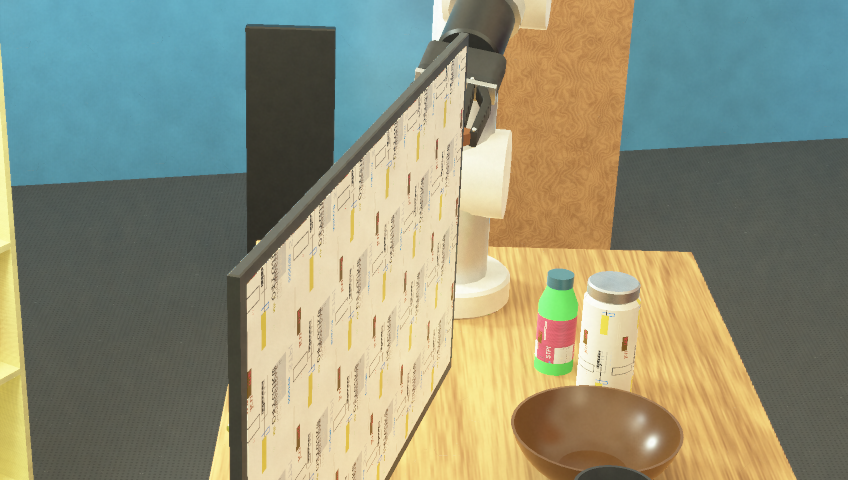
1. Depth of the jar located at (609,331) from the viewer? Use m.
1.55
2. What's the depth of the surface at (775,109) in this frame? Use m.
5.22
3. Checking: how far is the bowl located at (595,431) from my camera right now? Use m.
1.54
4. Given the surface at (813,126) and the bottle located at (556,324), return the one farther from the camera.
surface at (813,126)
5. Any idea how far the jar located at (609,331) is from the bowl located at (595,431)? Use m.
0.10
6. Which is the more distant of the surface at (85,79) and the surface at (545,463)?
surface at (85,79)
